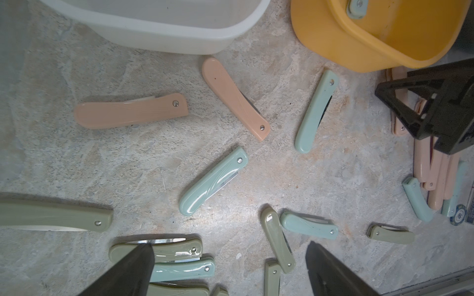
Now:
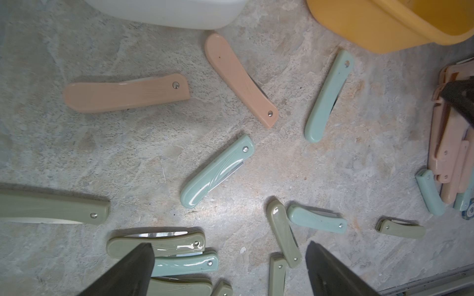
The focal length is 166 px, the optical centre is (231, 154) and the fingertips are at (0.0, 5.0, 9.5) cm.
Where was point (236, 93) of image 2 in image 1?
[230, 109]
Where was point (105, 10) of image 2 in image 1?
[113, 40]
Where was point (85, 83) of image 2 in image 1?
[93, 103]
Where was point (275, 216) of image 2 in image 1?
[268, 223]
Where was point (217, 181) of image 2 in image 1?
[214, 190]
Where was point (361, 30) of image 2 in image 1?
[342, 54]
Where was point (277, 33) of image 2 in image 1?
[267, 56]
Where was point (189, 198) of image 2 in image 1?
[187, 206]
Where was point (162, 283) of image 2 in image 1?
[160, 288]
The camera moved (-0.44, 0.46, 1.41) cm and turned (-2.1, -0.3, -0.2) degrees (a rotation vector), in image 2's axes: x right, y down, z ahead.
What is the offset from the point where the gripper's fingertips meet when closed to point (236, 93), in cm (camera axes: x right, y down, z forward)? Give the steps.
Same point in image 1: (230, 109)
Lens distortion: small
With the camera's turn undone = (230, 109) rotated by (2.1, 0.3, 0.2) degrees = (231, 102)
Disparity in y = 102 - 93 = 9 px, too small to triangulate
Depth: about 16.5 cm
Right of the camera: about 0.5 cm
Down from the camera: about -5.7 cm
From the fingertips = (right, down, depth) - fingertips = (0.5, -5.7, 16.5) - (0.0, 5.0, 9.5) = (0.5, -10.7, 7.0) cm
If I closed now, would that point be between the fingertips? no
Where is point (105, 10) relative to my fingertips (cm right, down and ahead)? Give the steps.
Same point in image 1: (113, 40)
Lens distortion: small
With the camera's turn undone = (113, 40) rotated by (2.1, 0.3, 0.2) degrees = (112, 31)
Disparity in y = 31 - 10 = 21 px
Pixels from centre = 31 - 154 = -123 px
Depth = (focal length * move down - pixels from centre * move ahead) / disparity = (166 * 0.46 - (-123) * 1.41) / 21 = (76.36 - (-173.43)) / 21 = 249.79 / 21 = 11.9 cm
Right of the camera: about -9.0 cm
Down from the camera: about -9.7 cm
From the fingertips = (right, down, depth) - fingertips = (-9.0, -9.7, 11.9) - (0.0, 5.0, 9.5) = (-9.0, -14.7, 2.4) cm
If I closed now, would that point be between the fingertips? no
